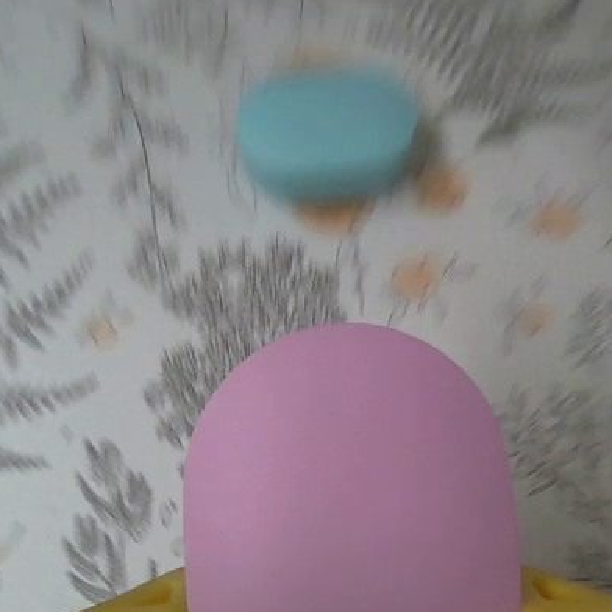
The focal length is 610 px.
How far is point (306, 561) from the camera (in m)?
0.067
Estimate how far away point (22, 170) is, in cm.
21.0
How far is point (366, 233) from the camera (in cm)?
21.3
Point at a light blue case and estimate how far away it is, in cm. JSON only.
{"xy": [327, 135], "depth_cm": 19.4}
